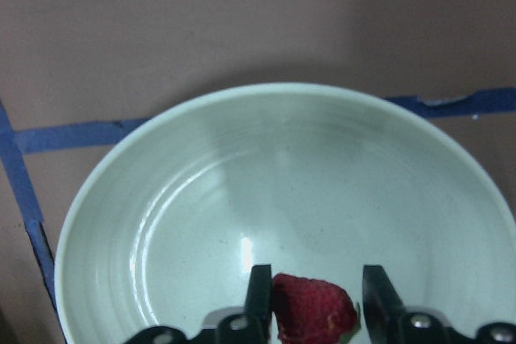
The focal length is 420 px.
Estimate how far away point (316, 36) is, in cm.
15.8
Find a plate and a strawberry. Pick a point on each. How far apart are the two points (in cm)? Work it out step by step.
Plate: at (313, 180), depth ≈ 17.3 cm
Strawberry: at (313, 309), depth ≈ 14.1 cm
Gap across the image ≈ 4.4 cm
Depth gap = 17.3 − 14.1 = 3.2 cm
Total distance = √(gap across the image² + depth gap²) = √(4.4² + 3.2²) = 5.4 cm
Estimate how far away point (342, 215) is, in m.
0.18
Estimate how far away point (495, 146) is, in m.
0.17
